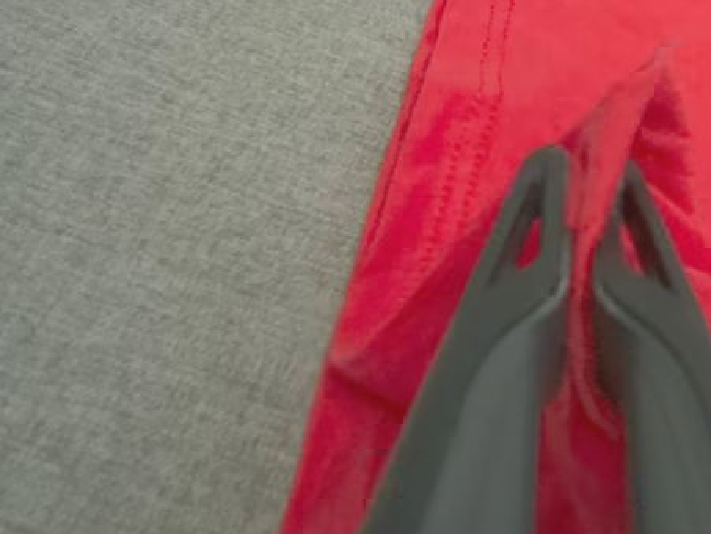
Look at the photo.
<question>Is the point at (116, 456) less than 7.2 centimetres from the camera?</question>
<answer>Nope.</answer>
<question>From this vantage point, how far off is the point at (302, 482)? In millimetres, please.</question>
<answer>About 128 millimetres.</answer>
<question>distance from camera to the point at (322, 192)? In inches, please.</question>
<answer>About 6.0 inches.</answer>
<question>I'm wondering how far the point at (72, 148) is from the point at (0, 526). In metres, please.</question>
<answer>About 0.062 metres.</answer>
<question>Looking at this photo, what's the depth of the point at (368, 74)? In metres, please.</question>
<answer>About 0.168 metres.</answer>
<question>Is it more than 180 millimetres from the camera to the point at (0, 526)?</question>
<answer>Nope.</answer>
